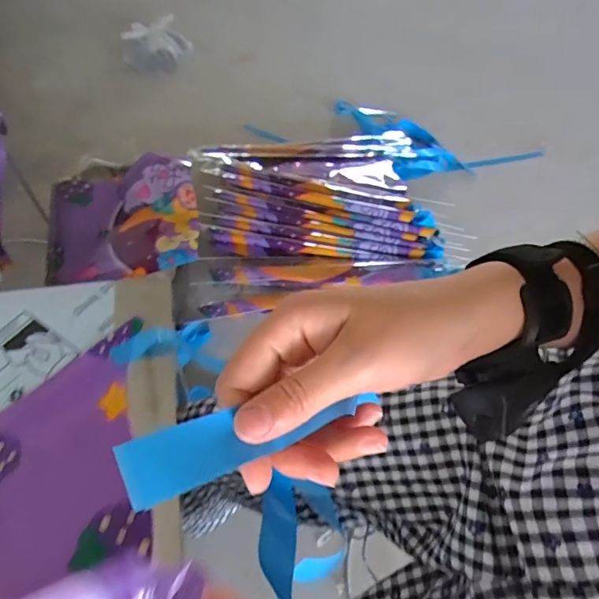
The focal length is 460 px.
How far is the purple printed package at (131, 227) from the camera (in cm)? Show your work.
Edge pixels: (48, 222), (198, 222)
Physical size: about 32.2 cm
Apparent size = 198 - 48 = 150 px
Depth = focal length * physical size / apparent size = 460 * 32.2 / 150 = 98.7 cm
